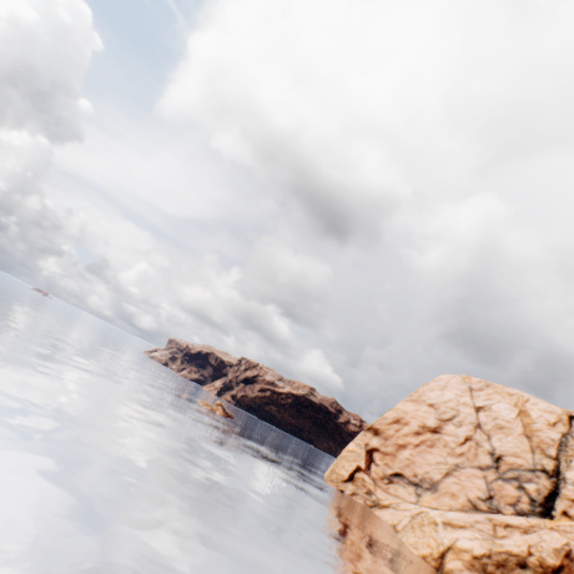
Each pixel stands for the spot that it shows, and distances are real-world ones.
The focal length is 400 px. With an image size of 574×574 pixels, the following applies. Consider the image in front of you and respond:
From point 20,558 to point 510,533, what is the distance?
47734mm

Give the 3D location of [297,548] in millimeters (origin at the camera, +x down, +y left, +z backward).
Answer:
(17231, -564, -25805)

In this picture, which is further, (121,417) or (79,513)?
(121,417)

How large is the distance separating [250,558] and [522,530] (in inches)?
1459

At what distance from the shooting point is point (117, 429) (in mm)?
31742

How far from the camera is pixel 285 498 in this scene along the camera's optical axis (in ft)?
123

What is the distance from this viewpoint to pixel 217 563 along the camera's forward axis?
18.3 metres

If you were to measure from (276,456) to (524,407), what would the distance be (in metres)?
41.0

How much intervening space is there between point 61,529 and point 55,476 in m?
4.79

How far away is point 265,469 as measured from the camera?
46401mm

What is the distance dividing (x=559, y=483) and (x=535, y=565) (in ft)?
82.7

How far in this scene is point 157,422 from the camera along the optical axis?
4258 cm

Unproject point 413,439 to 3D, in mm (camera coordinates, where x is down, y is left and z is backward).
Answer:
(26619, -21307, -70412)

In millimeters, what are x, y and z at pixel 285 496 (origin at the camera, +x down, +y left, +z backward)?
(20591, 381, -38549)

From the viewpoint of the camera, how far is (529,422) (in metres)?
65.8

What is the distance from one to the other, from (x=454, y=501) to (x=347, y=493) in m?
15.9

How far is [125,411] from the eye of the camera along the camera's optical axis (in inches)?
1573

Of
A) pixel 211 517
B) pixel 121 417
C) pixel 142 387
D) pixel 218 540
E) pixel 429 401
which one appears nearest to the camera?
pixel 218 540

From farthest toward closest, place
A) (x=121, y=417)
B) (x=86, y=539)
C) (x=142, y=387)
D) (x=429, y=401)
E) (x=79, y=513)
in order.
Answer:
(x=429, y=401), (x=142, y=387), (x=121, y=417), (x=79, y=513), (x=86, y=539)

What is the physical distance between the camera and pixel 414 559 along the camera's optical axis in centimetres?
3955

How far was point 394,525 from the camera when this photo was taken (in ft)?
165

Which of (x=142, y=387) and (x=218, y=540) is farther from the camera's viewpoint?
(x=142, y=387)

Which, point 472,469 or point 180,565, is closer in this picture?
point 180,565
